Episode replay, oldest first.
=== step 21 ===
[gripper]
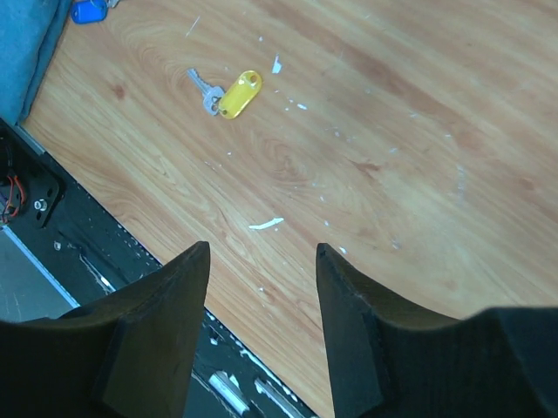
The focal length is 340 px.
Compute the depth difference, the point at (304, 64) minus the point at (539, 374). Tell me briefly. By about 25.2 centimeters.
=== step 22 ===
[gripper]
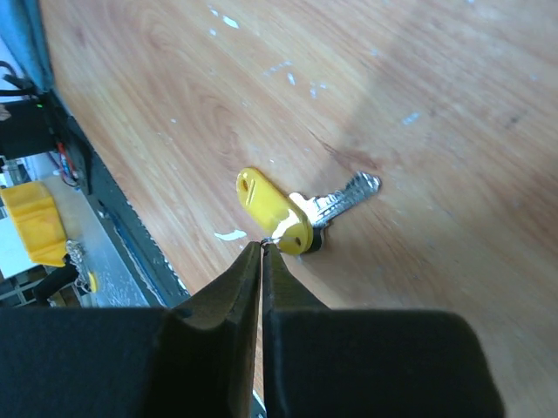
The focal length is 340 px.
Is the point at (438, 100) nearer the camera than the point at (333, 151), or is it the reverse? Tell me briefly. Should be the point at (438, 100).
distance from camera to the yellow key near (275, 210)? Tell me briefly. 14.5 centimeters or so.
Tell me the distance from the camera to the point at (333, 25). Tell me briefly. Close to 10.0 centimeters.
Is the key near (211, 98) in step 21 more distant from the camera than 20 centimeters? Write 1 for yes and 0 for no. 1
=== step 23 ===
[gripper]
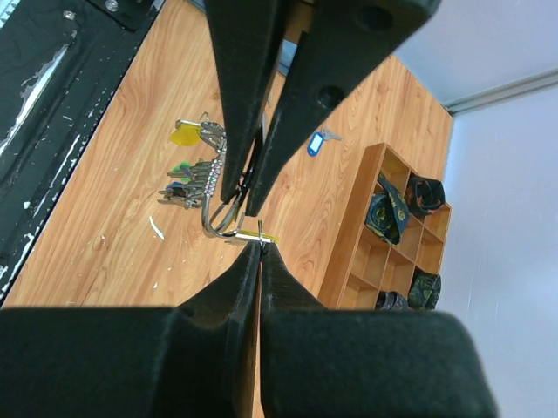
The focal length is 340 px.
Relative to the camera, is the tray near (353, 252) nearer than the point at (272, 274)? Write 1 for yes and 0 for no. 0
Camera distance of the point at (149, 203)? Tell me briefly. About 42.5 centimeters from the camera.
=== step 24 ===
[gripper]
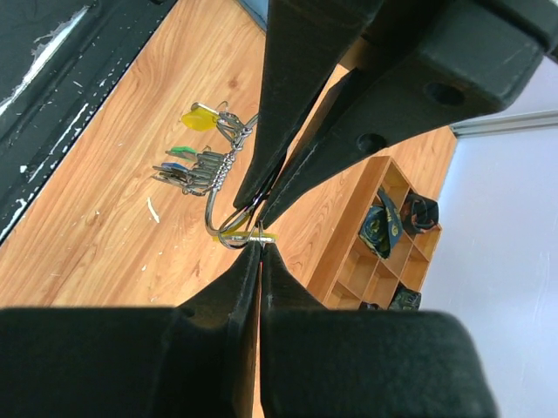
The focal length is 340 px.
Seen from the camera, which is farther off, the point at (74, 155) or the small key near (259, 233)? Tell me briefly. Looks like the point at (74, 155).
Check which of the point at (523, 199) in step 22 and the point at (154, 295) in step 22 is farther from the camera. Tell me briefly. The point at (154, 295) in step 22.
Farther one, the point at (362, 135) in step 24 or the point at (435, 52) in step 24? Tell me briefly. The point at (362, 135) in step 24 is farther.
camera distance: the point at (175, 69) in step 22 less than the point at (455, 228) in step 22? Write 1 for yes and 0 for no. 0
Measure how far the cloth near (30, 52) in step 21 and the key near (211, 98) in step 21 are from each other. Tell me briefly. Roughly 21.8 centimeters in a straight line.
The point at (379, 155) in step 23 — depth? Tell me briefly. Around 63.1 centimeters.
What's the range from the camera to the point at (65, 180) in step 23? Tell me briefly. That's 37.4 centimeters.
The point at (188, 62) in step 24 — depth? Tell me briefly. It's roughly 43.6 centimeters from the lens.
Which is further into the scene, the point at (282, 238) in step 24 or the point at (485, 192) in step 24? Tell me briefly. The farther one is the point at (485, 192) in step 24.
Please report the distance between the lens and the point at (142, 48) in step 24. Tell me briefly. About 40.1 centimeters from the camera.
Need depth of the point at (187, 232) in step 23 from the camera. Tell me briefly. I'd estimate 45.1 centimeters.
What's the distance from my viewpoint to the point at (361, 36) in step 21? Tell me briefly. I'd estimate 26.4 centimeters.
